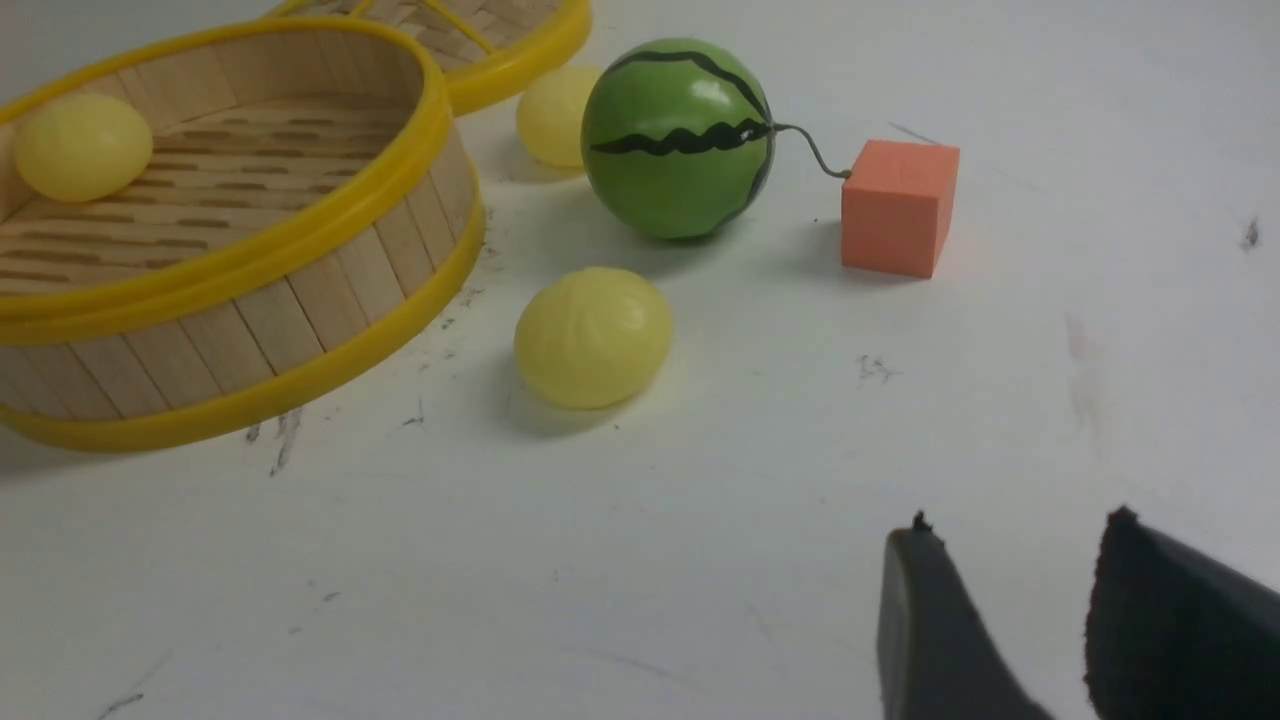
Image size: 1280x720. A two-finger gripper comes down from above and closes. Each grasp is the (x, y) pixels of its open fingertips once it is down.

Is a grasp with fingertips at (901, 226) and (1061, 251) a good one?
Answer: No

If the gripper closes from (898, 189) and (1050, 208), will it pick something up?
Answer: No

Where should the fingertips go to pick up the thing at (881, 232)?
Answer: [[826, 220], [977, 241]]

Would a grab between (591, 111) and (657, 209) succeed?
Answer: Yes

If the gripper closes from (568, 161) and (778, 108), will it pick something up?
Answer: Yes

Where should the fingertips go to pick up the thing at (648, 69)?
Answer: [[564, 158], [786, 112]]

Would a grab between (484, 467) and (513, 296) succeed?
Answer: No

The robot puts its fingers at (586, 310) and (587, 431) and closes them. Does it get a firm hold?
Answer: Yes

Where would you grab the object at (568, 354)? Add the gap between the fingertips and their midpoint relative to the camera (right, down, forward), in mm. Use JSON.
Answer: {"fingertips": [[497, 363], [703, 338]], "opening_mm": 74, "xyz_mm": [-21, -9, 321]}

